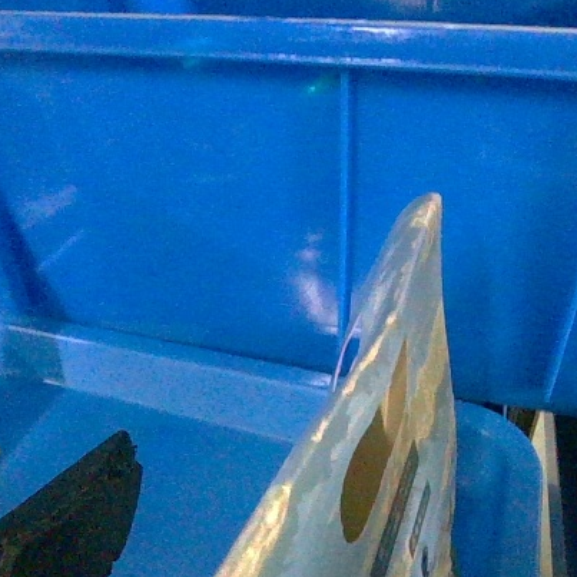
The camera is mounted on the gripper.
the blue tray located at <142, 425> left or right of hand: Left
sideways move to the blue bin located at <285, 182>: Left 28 mm
end effector to the blue tray located at <142, 425> axial: 152 mm
fingers to the blue bin located at <285, 182> forward along the tool axis: 160 mm
fingertip distance (the flower gift bag located at <377, 498>): 10 mm
